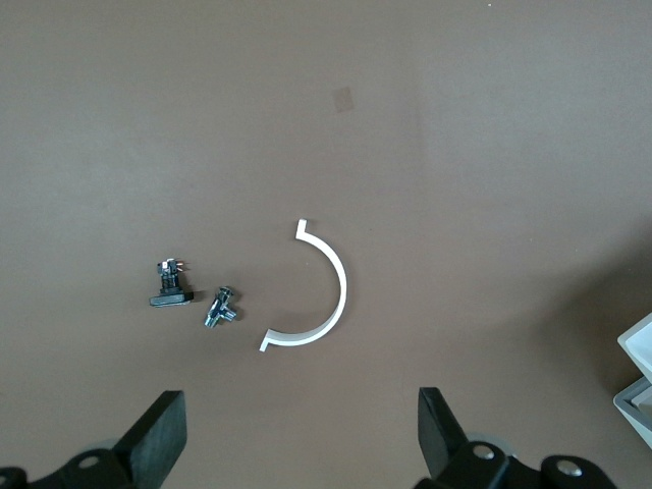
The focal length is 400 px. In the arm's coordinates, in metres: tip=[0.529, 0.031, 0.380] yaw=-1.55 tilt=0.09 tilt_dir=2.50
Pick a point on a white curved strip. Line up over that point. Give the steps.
White curved strip: pixel (279, 338)
Spot straight below the gripper: (338, 248)
Gap right in the picture: about -0.084 m
Gap up in the picture: about -0.126 m
Picture right, in the arm's axes = (cos(yaw), sin(yaw)) = (cos(-1.55), sin(-1.55)) = (0.021, -1.000)
Picture up, in the arm's axes = (-sin(yaw), cos(yaw)) = (1.000, 0.021)
Move = gap right * picture right + gap up * picture up = -0.084 * (0.021, -1.000) + (-0.126) * (1.000, 0.021) = (-0.128, 0.081) m
Goal = tip + move = (0.529, 0.031) + (-0.128, 0.081) = (0.401, 0.112) m
Distance to move = sqrt((-0.128)^2 + 0.081^2) = 0.151 m
Lined up already (within 0.02 m)? 0.151 >= 0.02, so no
